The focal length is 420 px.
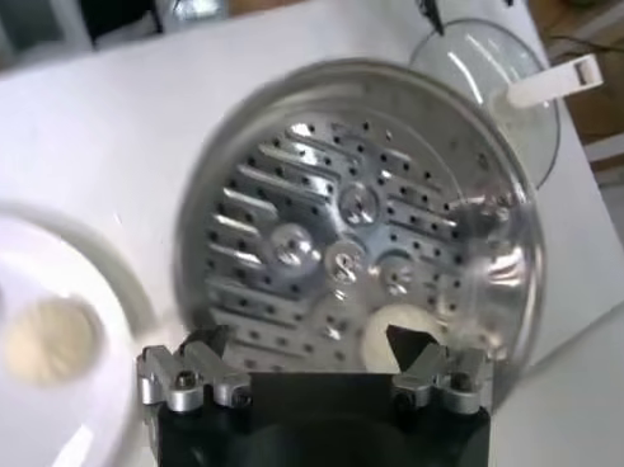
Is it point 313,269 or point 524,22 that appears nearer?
point 313,269

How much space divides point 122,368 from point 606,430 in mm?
529

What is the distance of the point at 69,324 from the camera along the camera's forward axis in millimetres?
402

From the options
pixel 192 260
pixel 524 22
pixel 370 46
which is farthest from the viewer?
pixel 524 22

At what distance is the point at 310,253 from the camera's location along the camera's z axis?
36.2 cm

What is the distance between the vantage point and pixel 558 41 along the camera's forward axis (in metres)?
1.466

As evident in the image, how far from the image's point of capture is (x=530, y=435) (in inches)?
19.90

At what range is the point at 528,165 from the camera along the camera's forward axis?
666 millimetres

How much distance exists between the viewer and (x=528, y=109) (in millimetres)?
676

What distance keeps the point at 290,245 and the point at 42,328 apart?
265mm

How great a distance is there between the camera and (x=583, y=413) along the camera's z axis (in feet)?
1.684

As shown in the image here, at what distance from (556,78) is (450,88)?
37.0 centimetres

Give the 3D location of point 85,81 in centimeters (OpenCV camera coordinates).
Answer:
(-25.4, -17.0, 45.0)

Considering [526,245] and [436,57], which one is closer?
[526,245]

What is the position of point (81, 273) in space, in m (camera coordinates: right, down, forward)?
(-0.233, 0.040, 0.406)

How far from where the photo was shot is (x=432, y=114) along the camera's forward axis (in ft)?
1.193

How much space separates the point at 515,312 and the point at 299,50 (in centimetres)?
41.1

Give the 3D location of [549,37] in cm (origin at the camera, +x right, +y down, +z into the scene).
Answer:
(83.3, -69.0, 150.4)

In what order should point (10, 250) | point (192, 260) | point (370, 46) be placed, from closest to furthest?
point (192, 260), point (10, 250), point (370, 46)

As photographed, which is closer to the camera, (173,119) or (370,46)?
(173,119)

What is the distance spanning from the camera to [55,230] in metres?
0.421

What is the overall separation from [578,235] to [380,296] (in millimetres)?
492

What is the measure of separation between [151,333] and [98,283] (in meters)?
0.079
